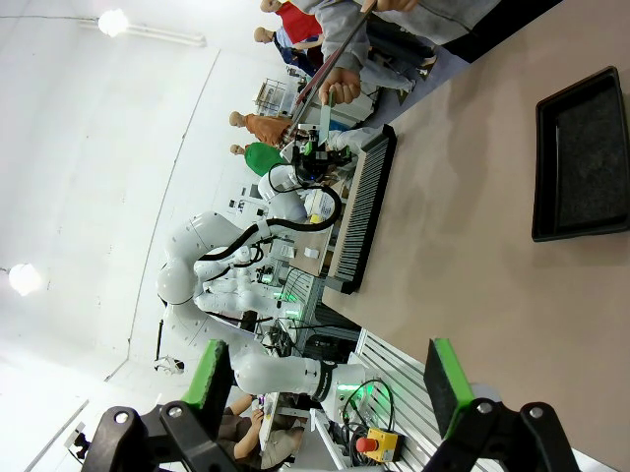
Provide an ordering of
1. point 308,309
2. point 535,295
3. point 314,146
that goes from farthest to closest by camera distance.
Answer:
point 308,309
point 314,146
point 535,295

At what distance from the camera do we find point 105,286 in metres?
4.941

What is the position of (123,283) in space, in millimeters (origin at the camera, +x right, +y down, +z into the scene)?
(-3094, 622, 5049)

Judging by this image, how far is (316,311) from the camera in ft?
7.226

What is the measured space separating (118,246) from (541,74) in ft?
18.900

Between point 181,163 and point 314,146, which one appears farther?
point 181,163

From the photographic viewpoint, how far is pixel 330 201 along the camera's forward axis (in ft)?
7.223

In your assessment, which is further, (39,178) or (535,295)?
(39,178)

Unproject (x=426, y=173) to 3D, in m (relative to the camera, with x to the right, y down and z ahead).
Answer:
(0.236, -0.154, 0.730)

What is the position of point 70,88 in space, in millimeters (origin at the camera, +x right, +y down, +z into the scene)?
(-4162, -2626, 4507)

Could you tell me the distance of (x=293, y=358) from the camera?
1021 mm

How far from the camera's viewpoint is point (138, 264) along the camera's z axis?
511.8 cm

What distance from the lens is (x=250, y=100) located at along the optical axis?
5621 millimetres

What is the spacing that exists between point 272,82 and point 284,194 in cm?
521.4

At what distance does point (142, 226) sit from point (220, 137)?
1.927 meters

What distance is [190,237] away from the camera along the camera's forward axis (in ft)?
2.920

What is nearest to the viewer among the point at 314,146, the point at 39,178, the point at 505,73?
the point at 505,73

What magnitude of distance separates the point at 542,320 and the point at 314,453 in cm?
103.5

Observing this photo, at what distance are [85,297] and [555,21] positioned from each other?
6.161m

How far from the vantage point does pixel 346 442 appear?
0.981 m

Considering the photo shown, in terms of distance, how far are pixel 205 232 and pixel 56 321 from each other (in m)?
5.572

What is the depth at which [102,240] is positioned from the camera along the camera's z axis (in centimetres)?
489.3

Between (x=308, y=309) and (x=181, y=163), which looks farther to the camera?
(x=181, y=163)
